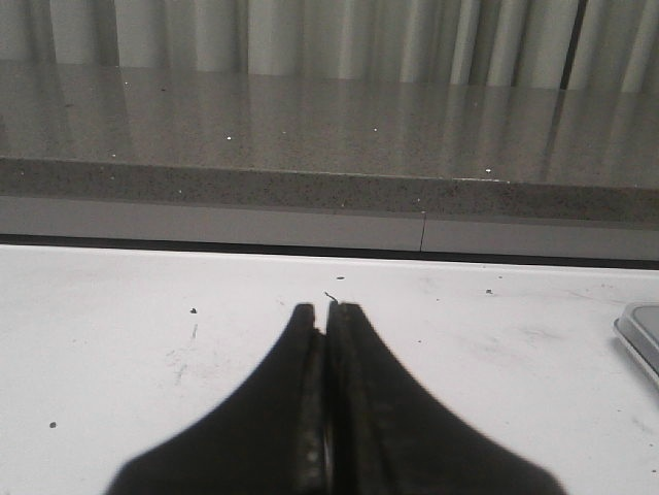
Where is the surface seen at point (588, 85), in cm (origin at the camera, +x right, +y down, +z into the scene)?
(56.8, -30.7, 112.0)

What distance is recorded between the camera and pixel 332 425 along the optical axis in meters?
0.09

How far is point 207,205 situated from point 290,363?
1.498ft

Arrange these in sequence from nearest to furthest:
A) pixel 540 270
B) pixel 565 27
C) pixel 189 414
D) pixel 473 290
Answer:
pixel 189 414
pixel 473 290
pixel 540 270
pixel 565 27

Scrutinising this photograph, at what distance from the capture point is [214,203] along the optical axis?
1.733 ft

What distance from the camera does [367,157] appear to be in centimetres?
56.9

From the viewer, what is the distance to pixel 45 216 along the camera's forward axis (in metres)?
0.54

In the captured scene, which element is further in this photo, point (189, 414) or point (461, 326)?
point (461, 326)

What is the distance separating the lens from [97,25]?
1109 millimetres

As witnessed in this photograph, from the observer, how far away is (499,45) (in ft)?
3.55

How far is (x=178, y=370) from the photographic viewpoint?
374 millimetres

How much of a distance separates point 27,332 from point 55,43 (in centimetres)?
90.3

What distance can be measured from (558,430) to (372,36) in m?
0.94

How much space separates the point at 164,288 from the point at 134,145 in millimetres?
182

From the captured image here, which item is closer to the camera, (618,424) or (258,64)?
(618,424)

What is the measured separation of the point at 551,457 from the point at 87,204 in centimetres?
47.5

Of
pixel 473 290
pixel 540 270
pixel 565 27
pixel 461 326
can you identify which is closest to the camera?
pixel 461 326

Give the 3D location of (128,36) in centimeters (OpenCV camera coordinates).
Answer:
(-43.3, -40.2, 109.0)

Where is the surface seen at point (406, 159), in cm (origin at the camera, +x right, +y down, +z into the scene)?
(8.5, -7.3, 56.7)

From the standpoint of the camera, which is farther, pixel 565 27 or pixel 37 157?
pixel 565 27

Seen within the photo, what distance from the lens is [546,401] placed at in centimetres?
36.1

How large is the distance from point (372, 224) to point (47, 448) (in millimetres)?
344

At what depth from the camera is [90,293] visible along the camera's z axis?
0.46 metres
